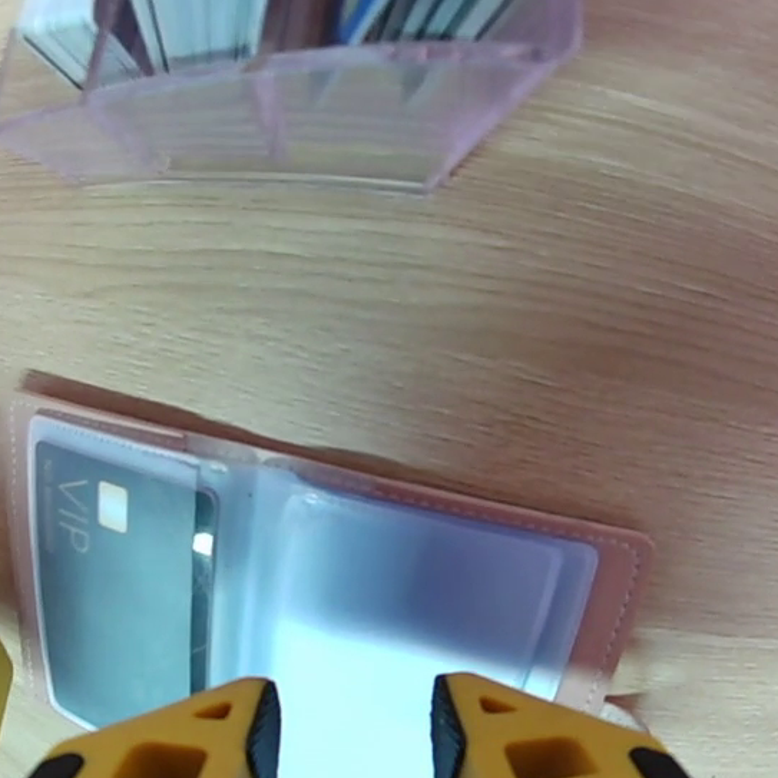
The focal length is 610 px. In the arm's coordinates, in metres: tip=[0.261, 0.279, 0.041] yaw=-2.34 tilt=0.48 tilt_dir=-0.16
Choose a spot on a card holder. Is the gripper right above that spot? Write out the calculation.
Card holder: at (341, 585)
Going straight down, the gripper lands at: (403, 621)
Gap right in the image ≈ -0.013 m
Gap up in the image ≈ 0.007 m
Image right, in the arm's axes = (cos(yaw), sin(yaw)) = (cos(-2.34), sin(-2.34)) = (-0.696, -0.718)
Image up, in the arm's axes = (-sin(yaw), cos(yaw)) = (0.718, -0.696)
Move = gap right × image right + gap up × image up = -0.013 × (-0.696, -0.718) + 0.007 × (0.718, -0.696) = (0.014, 0.004) m
Goal = tip + move = (0.261, 0.279) + (0.014, 0.004) = (0.275, 0.283) m
Length of the move = √(0.014² + 0.004²) = 0.015 m
Lined up (within 0.02 m)? 0.015 < 0.02, so yes
